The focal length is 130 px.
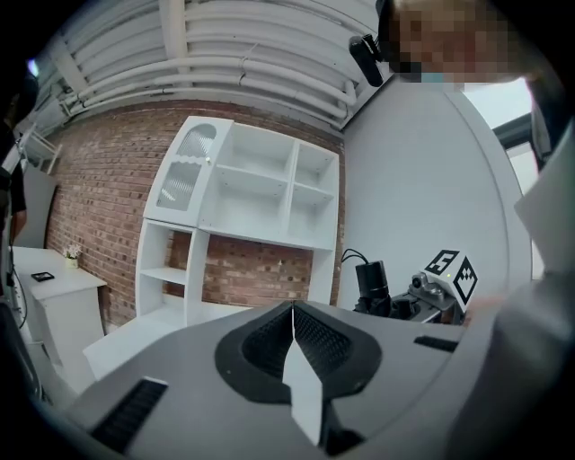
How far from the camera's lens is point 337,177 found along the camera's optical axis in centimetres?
79.8

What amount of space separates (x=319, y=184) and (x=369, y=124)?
0.810m

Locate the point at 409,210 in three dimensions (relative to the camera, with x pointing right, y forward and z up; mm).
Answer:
(687, 624, 113)

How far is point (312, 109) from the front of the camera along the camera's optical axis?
1038 millimetres

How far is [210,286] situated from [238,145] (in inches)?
38.20

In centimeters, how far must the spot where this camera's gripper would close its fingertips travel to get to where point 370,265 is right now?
11.1

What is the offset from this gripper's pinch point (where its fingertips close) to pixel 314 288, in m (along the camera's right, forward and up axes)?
(0.153, 0.725, -0.330)

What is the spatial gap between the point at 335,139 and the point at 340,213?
33.96 inches

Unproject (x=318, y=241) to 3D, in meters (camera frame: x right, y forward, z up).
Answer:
(0.189, 0.862, -0.071)

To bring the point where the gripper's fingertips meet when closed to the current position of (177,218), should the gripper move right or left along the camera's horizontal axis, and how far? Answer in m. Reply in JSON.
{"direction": "left", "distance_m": 0.506}

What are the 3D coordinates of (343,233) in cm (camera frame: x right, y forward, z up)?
(47.3, 113.0, -2.5)

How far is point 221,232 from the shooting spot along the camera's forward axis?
573 millimetres

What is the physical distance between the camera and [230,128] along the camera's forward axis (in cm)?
64.1

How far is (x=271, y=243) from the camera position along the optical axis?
742 millimetres

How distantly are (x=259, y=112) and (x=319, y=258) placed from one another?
144.2cm

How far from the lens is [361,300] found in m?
0.161

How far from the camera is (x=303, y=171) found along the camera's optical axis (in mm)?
1001

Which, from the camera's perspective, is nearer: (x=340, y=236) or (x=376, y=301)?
(x=376, y=301)

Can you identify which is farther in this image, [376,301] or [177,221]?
[177,221]

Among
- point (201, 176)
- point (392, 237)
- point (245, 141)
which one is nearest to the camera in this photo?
point (201, 176)

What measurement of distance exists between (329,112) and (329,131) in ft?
1.005

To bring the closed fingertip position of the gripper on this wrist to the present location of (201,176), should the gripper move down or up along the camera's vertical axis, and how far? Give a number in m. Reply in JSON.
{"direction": "up", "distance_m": 0.310}

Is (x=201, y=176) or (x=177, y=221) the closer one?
(x=177, y=221)

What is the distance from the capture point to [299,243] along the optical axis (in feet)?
2.168

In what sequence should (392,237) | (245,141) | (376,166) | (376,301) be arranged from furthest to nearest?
(376,166) > (245,141) > (392,237) > (376,301)

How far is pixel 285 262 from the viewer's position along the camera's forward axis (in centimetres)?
95.0

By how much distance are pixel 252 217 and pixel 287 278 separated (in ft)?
1.607
